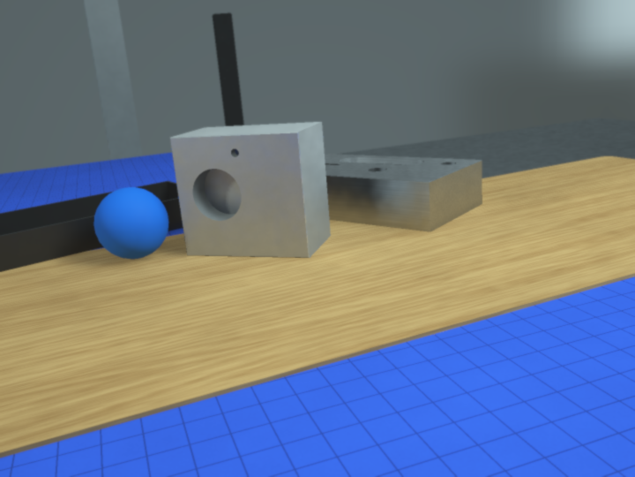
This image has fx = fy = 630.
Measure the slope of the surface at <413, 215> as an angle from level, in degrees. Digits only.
90

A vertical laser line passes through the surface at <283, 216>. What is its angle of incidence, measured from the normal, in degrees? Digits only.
90

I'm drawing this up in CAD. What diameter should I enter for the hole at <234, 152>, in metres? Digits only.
0.005

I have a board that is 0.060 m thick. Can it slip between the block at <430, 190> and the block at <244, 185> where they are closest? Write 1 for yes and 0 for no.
0

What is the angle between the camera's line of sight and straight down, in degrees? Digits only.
74

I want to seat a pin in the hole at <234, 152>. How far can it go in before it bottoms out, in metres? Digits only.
0.006

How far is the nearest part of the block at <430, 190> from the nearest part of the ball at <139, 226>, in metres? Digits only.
0.094

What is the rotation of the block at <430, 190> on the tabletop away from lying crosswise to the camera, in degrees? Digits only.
38

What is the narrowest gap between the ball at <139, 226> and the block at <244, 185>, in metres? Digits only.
0.010

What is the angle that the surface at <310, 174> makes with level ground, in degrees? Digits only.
90

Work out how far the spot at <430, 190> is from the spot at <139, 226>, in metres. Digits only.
0.172

